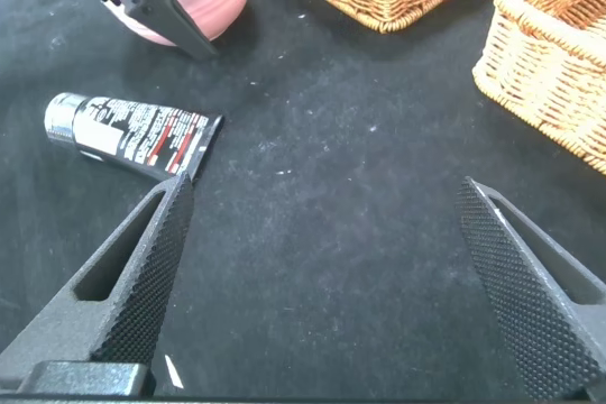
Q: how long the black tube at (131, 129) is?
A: I'd put the black tube at (131, 129) at 12.8 centimeters.
